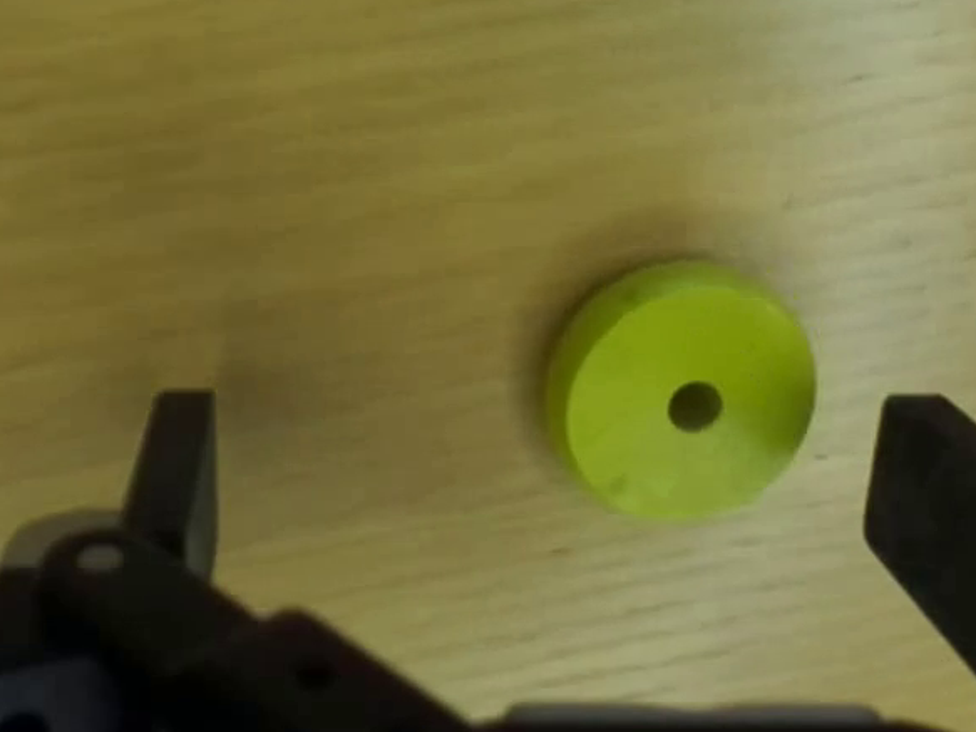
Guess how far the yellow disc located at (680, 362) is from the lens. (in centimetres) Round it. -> ~17 centimetres.
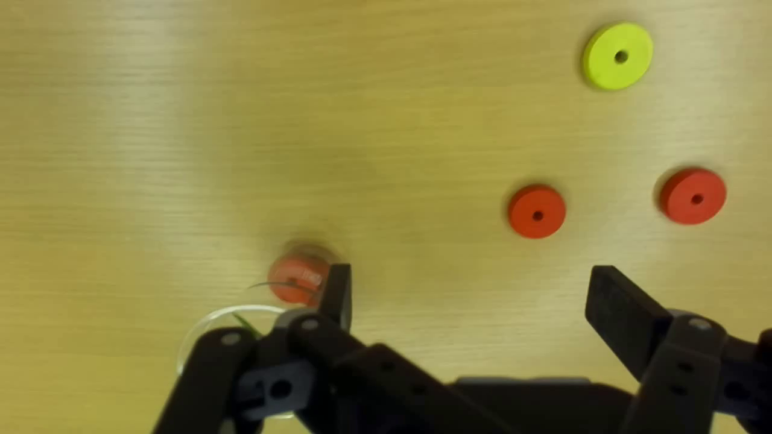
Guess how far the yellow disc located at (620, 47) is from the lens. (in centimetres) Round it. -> ~25 centimetres.
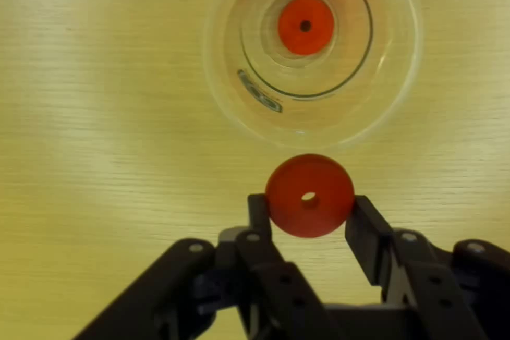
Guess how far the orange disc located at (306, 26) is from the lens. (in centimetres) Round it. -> ~26 centimetres.
